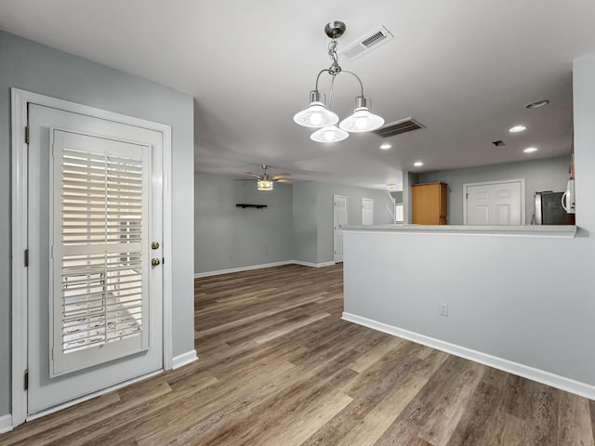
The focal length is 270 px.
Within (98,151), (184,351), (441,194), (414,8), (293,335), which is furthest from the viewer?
(441,194)

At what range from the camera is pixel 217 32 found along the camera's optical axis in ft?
5.66

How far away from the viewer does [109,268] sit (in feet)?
6.72

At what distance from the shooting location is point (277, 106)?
2.81 m

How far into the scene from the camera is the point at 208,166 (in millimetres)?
5672

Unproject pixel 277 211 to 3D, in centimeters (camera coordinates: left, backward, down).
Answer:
(59, -800, -35)

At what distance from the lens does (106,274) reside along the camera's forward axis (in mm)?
2033

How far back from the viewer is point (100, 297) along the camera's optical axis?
2008mm

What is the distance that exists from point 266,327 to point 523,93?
3613mm

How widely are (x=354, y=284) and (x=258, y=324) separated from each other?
51.6 inches

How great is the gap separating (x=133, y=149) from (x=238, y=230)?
5051 millimetres

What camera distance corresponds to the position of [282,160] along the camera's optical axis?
203 inches

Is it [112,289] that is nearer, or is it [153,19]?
[153,19]

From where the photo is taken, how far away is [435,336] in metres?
2.75

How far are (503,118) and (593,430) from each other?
2939 mm

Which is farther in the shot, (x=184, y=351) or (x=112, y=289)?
(x=184, y=351)

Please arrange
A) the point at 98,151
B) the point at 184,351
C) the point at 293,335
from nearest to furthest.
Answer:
1. the point at 98,151
2. the point at 184,351
3. the point at 293,335

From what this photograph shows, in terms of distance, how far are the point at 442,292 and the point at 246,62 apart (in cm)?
275

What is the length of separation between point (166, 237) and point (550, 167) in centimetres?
646

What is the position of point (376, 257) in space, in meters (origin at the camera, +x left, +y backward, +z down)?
(-0.95, -3.23, 0.42)

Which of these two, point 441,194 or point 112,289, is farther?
point 441,194

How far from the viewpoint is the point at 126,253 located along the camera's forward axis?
2.14m

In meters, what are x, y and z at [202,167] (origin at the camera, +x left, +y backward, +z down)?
(2.05, -5.78, -1.19)
